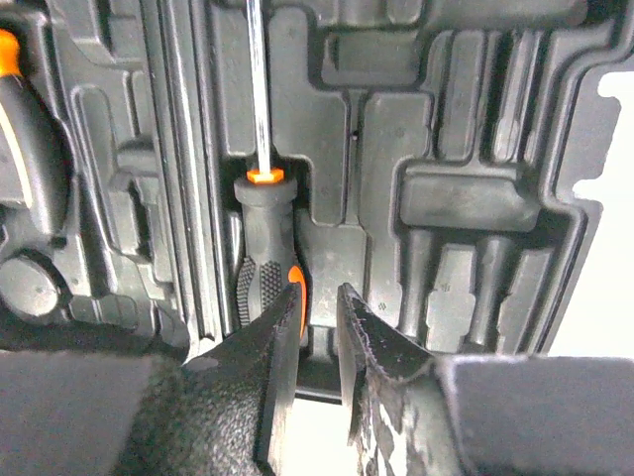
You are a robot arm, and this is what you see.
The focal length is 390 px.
The screwdriver at x=264, y=192 lies ahead of the gripper tips, along the gripper axis, by 3 centimetres.
The off-center distance of the screwdriver at x=264, y=192 from the gripper centerline is 2 centimetres to the left.
